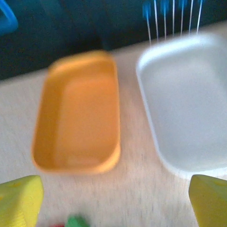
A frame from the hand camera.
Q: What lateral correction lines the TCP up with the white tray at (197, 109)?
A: 15.7 cm to the right
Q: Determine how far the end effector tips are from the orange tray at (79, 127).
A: 31.2 cm
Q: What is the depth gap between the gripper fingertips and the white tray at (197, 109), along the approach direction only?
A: 25.0 cm
